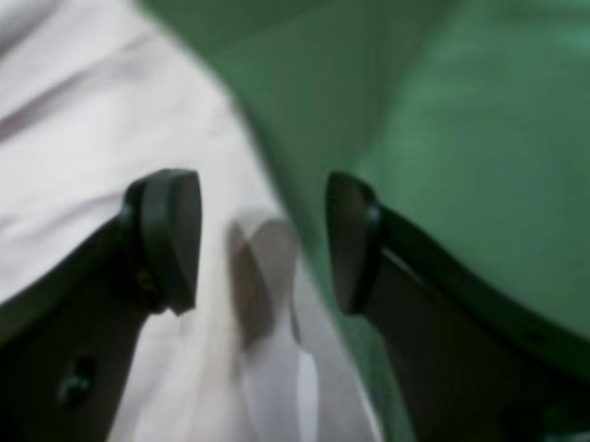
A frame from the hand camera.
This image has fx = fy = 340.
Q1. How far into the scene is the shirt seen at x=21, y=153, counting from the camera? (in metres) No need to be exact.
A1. around 0.15 m

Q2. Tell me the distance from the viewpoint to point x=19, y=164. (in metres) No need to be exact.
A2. around 0.14 m

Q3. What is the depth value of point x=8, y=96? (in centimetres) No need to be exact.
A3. around 15 cm

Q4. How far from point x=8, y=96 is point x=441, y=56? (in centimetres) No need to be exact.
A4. around 21 cm

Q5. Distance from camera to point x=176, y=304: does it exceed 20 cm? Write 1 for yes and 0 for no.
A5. 0

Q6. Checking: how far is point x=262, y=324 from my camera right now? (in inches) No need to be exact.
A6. around 6 in

